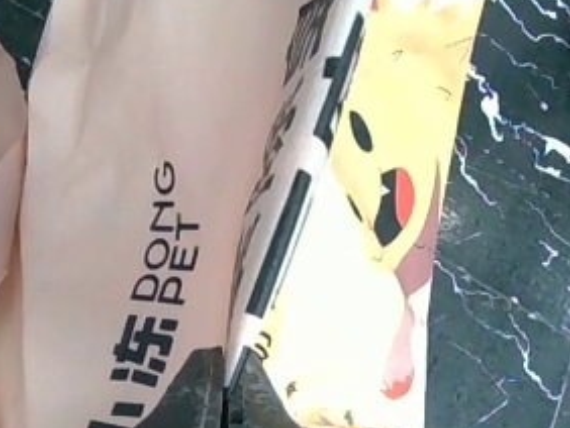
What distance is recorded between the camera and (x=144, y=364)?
157 mm

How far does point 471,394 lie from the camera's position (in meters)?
0.32

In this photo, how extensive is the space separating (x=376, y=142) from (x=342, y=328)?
58 millimetres

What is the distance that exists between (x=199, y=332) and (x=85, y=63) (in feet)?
0.28

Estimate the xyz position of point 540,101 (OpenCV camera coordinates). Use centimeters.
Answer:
(11.7, -5.1, 37.3)

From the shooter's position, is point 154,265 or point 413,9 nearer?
point 154,265

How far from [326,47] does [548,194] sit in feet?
0.81

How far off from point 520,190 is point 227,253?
23.3cm

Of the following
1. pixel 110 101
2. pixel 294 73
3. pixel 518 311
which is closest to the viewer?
pixel 294 73

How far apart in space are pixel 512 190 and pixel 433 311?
71mm

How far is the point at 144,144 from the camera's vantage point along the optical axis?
0.18m

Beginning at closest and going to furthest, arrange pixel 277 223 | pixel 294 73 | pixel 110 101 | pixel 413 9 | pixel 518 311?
1. pixel 277 223
2. pixel 294 73
3. pixel 110 101
4. pixel 413 9
5. pixel 518 311

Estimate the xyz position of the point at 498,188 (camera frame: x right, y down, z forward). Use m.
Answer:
(0.093, -0.011, 0.353)

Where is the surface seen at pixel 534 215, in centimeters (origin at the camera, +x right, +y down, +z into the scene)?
(11.0, 0.1, 35.7)

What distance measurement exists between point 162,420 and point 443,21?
0.17 meters

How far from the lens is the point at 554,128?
14.69 inches

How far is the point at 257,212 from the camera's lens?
144 millimetres

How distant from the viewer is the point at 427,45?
0.24 metres

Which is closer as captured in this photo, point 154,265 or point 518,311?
point 154,265

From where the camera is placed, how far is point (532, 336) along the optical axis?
342mm

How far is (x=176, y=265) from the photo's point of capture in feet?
0.53

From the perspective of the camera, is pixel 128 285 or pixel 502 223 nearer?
pixel 128 285

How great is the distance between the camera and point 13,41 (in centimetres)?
28.1
